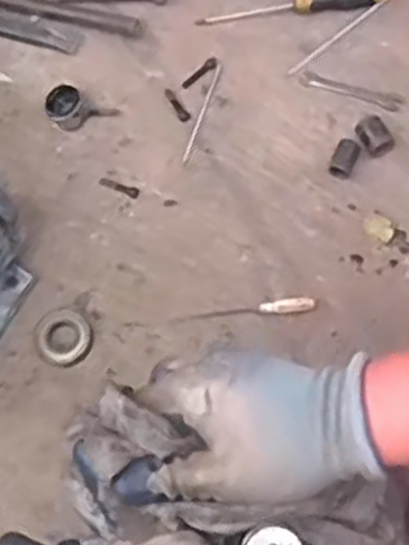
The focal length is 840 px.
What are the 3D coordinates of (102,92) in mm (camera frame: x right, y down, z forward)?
(-120, -213, 988)

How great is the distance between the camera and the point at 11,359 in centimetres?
88.0

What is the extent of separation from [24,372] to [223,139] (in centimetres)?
33.8

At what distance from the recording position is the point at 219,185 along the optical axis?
3.040 ft

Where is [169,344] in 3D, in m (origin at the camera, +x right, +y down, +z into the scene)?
(-0.037, 0.075, 0.870)

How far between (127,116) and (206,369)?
57.0 cm

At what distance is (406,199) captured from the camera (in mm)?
909

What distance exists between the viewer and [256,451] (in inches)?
17.15

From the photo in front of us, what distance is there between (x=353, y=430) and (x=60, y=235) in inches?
22.30

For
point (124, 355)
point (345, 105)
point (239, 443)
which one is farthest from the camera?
point (345, 105)

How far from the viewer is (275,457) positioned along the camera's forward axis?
0.44 metres

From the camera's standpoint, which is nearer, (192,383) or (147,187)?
(192,383)

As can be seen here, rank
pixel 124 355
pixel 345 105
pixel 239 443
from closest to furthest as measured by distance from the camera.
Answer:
1. pixel 239 443
2. pixel 124 355
3. pixel 345 105

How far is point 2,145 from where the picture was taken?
977mm

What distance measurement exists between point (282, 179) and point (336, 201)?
0.213 ft

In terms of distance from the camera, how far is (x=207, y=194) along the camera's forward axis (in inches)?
36.48

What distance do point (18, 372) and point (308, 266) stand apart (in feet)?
1.06

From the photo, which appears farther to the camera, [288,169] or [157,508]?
[288,169]

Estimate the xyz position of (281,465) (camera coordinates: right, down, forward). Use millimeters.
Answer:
(40, 101, 438)

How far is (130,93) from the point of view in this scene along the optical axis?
0.98 m

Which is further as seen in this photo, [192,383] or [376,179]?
[376,179]

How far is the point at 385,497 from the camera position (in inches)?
19.34

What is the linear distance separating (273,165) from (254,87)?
110 mm
